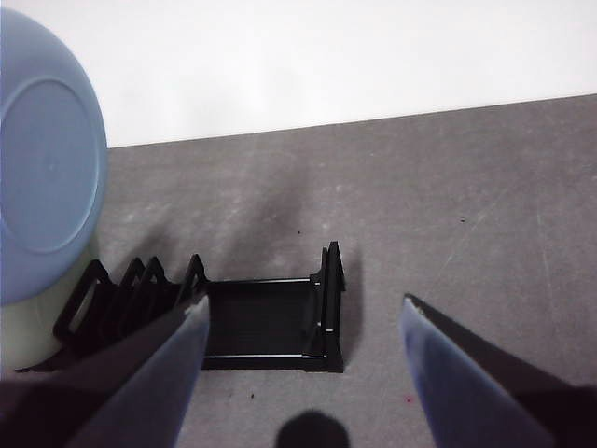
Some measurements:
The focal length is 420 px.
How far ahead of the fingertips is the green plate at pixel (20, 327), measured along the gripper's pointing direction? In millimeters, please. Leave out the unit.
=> 229
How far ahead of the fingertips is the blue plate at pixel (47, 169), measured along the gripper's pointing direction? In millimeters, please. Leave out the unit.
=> 182
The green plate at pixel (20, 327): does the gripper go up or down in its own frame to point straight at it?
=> down
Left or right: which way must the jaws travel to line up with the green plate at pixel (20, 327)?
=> left
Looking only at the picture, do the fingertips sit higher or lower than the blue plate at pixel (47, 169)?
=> lower
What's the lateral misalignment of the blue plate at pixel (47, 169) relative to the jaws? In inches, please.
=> 7.3 left
